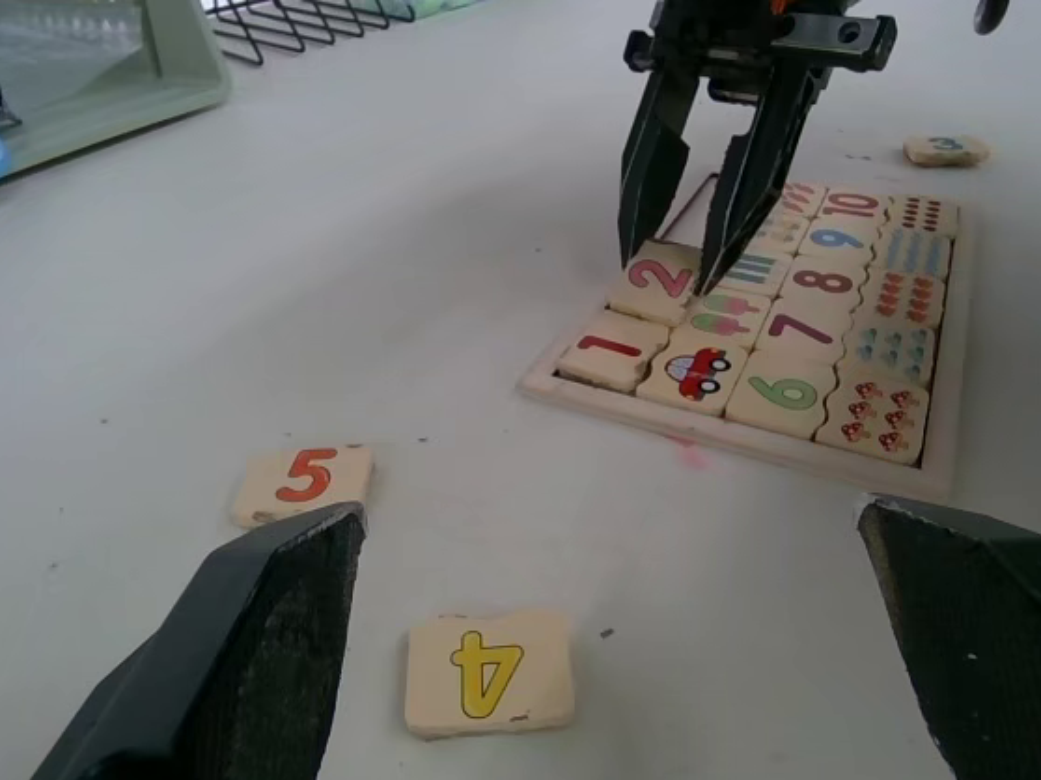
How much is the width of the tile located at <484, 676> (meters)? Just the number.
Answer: 0.034
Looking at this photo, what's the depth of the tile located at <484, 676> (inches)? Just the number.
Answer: 6.1
